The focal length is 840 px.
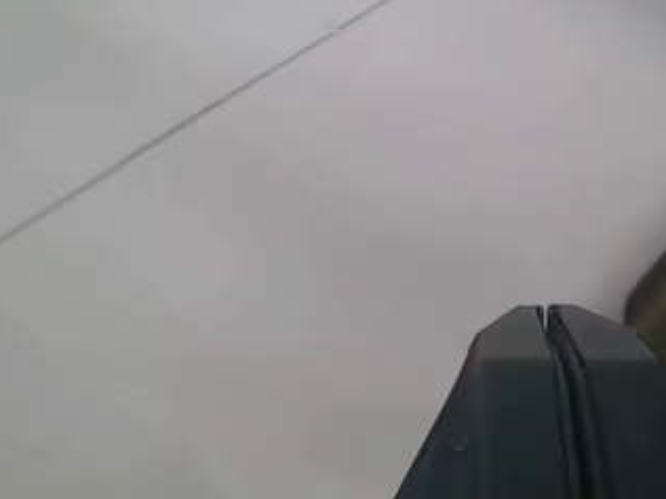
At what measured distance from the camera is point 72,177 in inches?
9.63

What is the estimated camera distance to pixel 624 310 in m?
0.17

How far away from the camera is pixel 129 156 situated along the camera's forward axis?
24.8 centimetres

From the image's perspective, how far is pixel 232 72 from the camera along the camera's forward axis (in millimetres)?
268

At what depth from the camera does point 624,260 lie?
0.19 metres

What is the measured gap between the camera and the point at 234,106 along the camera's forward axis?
25.6 cm

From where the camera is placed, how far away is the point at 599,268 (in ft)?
0.62

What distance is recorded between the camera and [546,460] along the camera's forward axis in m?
0.06
